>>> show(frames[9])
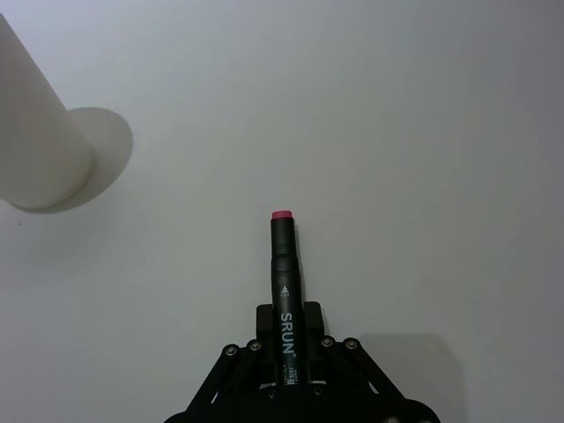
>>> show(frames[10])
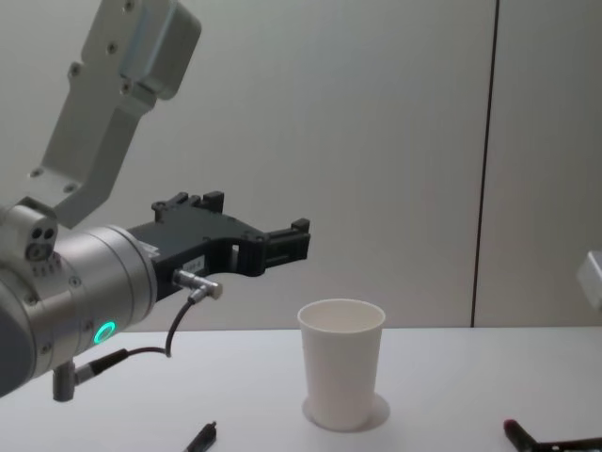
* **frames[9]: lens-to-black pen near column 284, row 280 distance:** 0.166 m
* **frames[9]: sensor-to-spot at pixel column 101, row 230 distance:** 0.210 m
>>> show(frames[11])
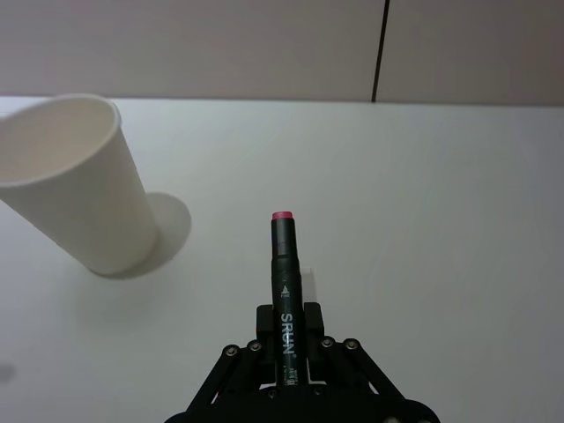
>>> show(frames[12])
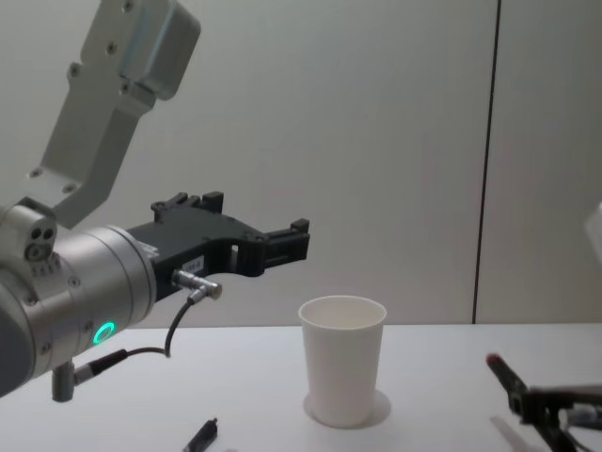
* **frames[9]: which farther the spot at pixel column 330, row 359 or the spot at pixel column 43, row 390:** The spot at pixel column 43, row 390
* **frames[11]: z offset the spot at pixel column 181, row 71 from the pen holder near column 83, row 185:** 0.205 m
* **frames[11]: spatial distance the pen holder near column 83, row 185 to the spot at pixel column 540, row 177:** 0.351 m
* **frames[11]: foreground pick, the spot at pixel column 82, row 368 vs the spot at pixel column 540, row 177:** The spot at pixel column 82, row 368
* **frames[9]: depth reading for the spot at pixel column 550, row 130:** 0.214 m
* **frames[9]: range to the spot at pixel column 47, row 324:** 0.189 m
